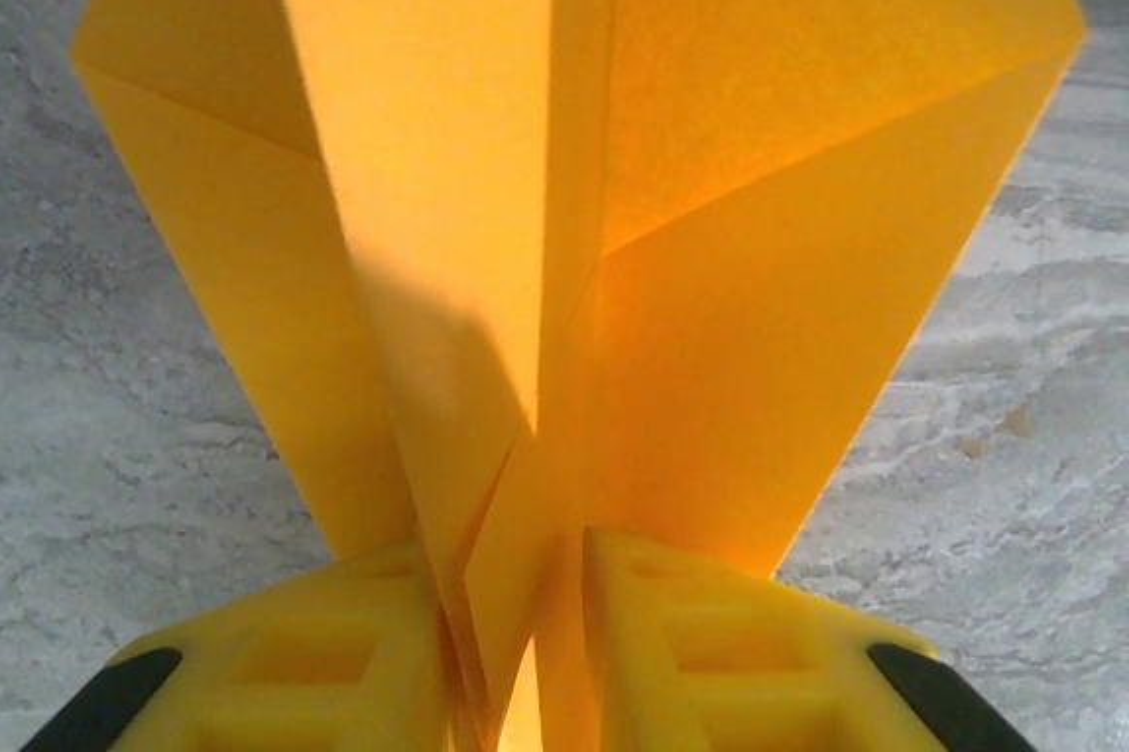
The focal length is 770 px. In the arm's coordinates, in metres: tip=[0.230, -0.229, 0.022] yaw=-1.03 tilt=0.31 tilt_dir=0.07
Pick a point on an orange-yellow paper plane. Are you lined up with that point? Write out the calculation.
Orange-yellow paper plane: at (657, 162)
Going straight down, the gripper lands at: (520, 571)
Gap right in the picture ≈ 0.017 m
Gap up in the picture ≈ 0.048 m
Picture right, in the arm's axes = (cos(yaw), sin(yaw)) = (cos(-1.03), sin(-1.03)) = (0.515, -0.857)
Picture up, in the arm's axes = (-sin(yaw), cos(yaw)) = (0.857, 0.515)
Move = gap right * picture right + gap up * picture up = 0.017 * (0.515, -0.857) + 0.048 * (0.857, 0.515) = (0.050, 0.010) m
Goal = tip + move = (0.230, -0.229) + (0.050, 0.010) = (0.280, -0.219) m
Distance to move = sqrt(0.050^2 + 0.010^2) = 0.051 m
Lined up (within 0.02 m)? 0.051 >= 0.02, so no
